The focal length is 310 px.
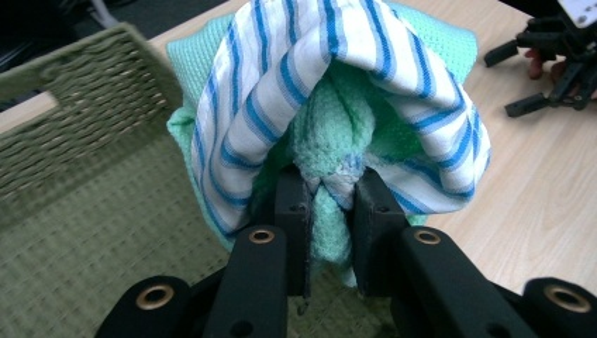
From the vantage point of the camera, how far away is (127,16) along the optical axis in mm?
1563

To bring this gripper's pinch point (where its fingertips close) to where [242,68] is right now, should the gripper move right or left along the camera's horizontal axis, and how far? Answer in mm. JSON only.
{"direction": "left", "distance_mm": 27}

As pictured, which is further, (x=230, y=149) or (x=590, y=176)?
(x=590, y=176)

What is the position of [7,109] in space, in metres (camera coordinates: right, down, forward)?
(-0.367, -0.076, 0.383)

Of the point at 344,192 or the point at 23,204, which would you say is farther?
the point at 23,204

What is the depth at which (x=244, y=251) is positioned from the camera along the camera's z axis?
0.065m

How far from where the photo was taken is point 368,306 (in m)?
0.269

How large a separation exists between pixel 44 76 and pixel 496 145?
471 mm

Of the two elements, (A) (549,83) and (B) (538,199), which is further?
(A) (549,83)

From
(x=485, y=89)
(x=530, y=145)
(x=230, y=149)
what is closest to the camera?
(x=230, y=149)

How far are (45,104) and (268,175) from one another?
1.351 ft

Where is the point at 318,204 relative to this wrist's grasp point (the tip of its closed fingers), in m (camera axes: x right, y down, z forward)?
(-0.003, 0.004, -0.019)

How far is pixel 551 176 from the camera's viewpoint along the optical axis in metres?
0.349

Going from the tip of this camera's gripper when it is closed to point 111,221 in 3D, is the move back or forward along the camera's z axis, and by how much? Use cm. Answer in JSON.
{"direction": "forward", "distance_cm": 18.4}

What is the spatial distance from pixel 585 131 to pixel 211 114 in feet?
1.593

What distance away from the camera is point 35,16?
1176 mm

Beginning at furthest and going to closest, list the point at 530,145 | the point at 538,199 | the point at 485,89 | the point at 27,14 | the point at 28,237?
the point at 27,14 → the point at 485,89 → the point at 530,145 → the point at 538,199 → the point at 28,237

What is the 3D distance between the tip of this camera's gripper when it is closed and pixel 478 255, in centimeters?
26.3

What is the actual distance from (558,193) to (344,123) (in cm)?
37.2

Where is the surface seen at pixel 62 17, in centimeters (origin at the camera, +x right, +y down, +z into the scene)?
(-92.7, -59.6, 119.1)

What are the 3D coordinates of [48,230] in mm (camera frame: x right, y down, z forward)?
(-240, 59, 291)

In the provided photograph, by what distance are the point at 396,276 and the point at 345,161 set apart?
0.036m

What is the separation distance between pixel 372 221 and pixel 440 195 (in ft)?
0.107

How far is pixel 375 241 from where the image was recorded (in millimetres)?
78

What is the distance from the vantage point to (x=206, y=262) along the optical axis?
282 millimetres

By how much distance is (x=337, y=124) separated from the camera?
93 mm

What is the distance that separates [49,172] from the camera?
31.6 centimetres
